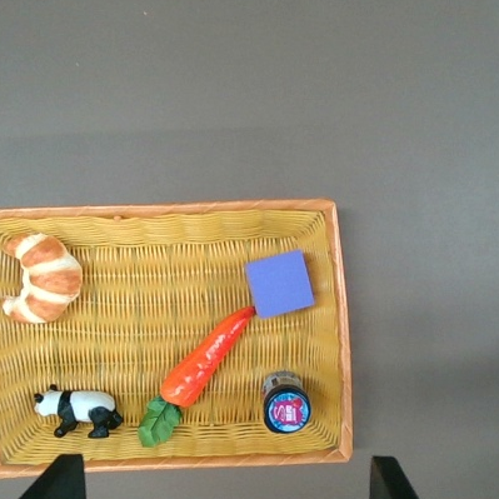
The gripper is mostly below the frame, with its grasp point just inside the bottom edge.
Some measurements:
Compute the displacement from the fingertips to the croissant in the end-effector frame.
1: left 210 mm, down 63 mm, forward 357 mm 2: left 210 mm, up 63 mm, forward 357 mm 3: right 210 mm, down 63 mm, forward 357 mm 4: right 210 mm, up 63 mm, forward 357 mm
2
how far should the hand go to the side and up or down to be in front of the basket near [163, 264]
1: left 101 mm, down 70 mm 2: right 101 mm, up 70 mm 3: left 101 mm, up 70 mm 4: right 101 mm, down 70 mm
3
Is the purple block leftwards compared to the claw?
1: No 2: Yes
1
